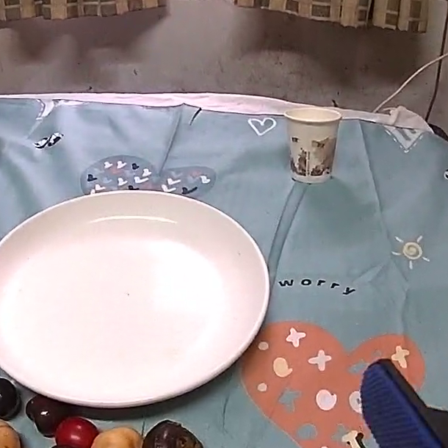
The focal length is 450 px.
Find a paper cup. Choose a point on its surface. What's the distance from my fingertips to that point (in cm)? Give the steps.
Where the fingertips would meet: at (181, 362), depth ~ 12.9 cm
Paper cup: at (312, 155), depth ~ 52.1 cm
Forward = object depth - fingertip depth = 52.1 - 12.9 = 39.2 cm
Right of the fingertips ~ 16.1 cm
Down from the fingertips ~ -13.5 cm
Straight-line distance = sqrt(forward**2 + right**2 + down**2) = sqrt(39.2**2 + 16.1**2 + (-13.5)**2) = 44.5 cm
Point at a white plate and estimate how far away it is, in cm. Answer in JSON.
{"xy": [7, 338], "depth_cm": 35.0}
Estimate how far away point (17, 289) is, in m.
0.40
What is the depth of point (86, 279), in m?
0.41
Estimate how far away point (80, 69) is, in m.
1.21
